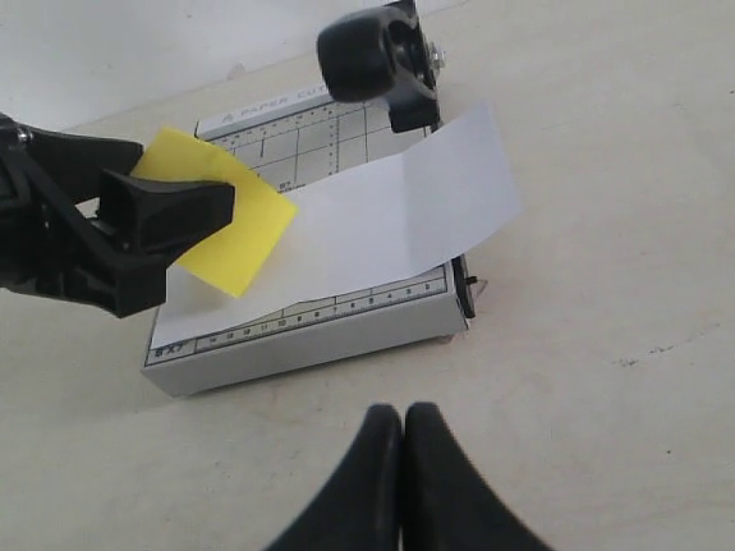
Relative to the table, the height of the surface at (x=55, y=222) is 15.2 centimeters.
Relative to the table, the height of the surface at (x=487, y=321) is 0.0 centimeters.
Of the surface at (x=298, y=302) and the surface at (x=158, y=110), the surface at (x=298, y=302) is higher.
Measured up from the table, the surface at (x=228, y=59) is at 1.6 centimeters.
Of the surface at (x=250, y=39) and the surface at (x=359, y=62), the surface at (x=359, y=62) is higher.
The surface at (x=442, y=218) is 4.3 centimeters above the table.
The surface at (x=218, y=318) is 3.9 centimeters above the table.
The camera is 27.6 centimeters above the table.
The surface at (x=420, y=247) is 3.9 centimeters above the table.
